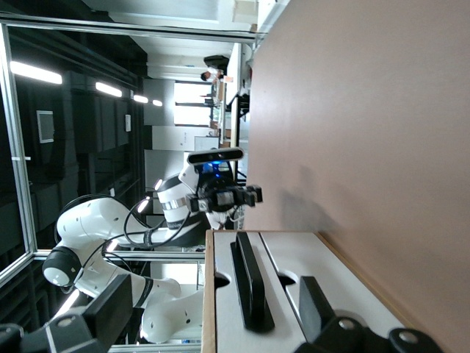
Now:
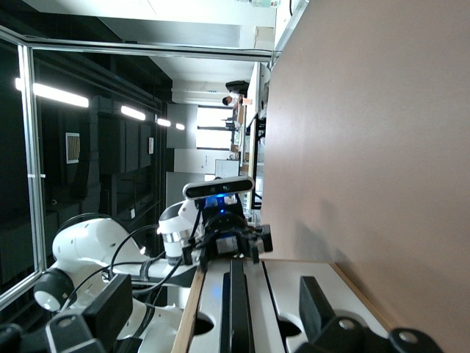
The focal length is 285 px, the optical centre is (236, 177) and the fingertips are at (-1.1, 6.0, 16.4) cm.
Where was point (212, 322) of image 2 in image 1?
[228, 278]
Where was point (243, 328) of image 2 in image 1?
[258, 276]
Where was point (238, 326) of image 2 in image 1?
[254, 277]
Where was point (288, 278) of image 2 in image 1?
[281, 244]
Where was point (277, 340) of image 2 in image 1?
[280, 288]
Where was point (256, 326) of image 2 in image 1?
[262, 279]
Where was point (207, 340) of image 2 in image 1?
[227, 290]
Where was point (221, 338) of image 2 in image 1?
[239, 288]
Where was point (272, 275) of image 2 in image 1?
[268, 242]
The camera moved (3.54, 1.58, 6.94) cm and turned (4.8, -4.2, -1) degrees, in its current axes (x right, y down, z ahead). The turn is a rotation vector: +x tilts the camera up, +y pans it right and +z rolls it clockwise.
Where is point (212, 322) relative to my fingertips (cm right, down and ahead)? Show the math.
In image 1: (228, 278)
Lens distortion: small
Without the rotation = (228, 278) rotated by (-4.8, 4.2, 1) degrees = (247, 306)
Shift in x = 247 − 212 = 35 px
Pixels from centre = 247 − 236 = 11 px
Depth = (focal length × move right − pixels from centre × move ahead) / shift = (285 × 3.54 − 11 × 6.94) / 35 = (1008.9 − 76.34) / 35 = 932.56 / 35 = 26.6 cm
Right of the camera = (x − centre x) × depth / focal length = (212 − 236) × 26.6 / 285 = -2.2 cm
Down from the camera = (y − centre y) × depth / focal length = (322 − 177) × 26.6 / 285 = 13.5 cm
From the fingertips = (right, down, depth) − fingertips = (-2.2, 13.5, 26.6) − (-1.1, 6.0, 16.4) = (-1.1, 7.5, 10.2) cm
Between the fingers? no
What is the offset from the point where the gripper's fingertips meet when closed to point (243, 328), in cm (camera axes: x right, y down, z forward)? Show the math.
In image 1: (258, 276)
Lens distortion: small
Without the rotation = (258, 276) rotated by (-4.8, 4.2, 1) degrees = (278, 305)
Shift in x = 278 − 243 = 35 px
Pixels from centre = 278 − 236 = 42 px
Depth = (focal length × move right − pixels from centre × move ahead) / shift = (285 × 3.54 − 42 × 6.94) / 35 = (1008.9 − 291.48) / 35 = 717.42 / 35 = 20.5 cm
Right of the camera = (x − centre x) × depth / focal length = (243 − 236) × 20.5 / 285 = 0.5 cm
Down from the camera = (y − centre y) × depth / focal length = (328 − 177) × 20.5 / 285 = 10.9 cm
From the fingertips = (right, down, depth) − fingertips = (0.5, 10.9, 20.5) − (-1.1, 6.0, 16.4) = (1.6, 4.9, 4.1) cm
Between the fingers? no
